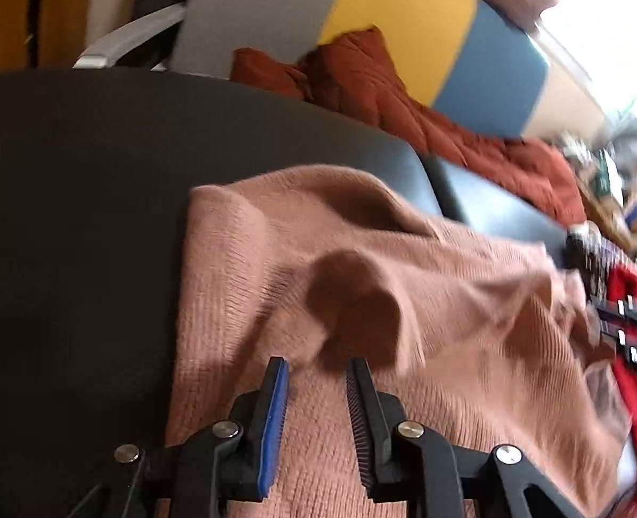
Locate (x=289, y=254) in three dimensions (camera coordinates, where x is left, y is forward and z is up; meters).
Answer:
(0.019, 0.216, 0.003)

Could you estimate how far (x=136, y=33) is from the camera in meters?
0.452

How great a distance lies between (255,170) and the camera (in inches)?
10.86

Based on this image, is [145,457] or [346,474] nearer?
[145,457]

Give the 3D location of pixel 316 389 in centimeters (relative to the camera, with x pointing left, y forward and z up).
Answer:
(0.1, 16.1, -6.8)

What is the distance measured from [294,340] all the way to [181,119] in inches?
9.86

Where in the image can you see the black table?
(31, 227)

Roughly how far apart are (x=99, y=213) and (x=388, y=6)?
885 millimetres

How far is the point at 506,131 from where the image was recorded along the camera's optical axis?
3.030 feet

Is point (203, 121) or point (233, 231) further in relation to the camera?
point (203, 121)

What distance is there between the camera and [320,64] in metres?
0.608

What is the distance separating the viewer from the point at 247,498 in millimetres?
61

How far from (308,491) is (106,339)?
0.132m

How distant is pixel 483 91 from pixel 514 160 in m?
0.247

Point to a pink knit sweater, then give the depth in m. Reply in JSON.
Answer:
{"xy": [431, 332], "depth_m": 0.200}

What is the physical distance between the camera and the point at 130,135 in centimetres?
25.0

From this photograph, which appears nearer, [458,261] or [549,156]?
[458,261]

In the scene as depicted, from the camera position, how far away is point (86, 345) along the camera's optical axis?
5.54 inches

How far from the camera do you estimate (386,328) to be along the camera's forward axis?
0.170 m
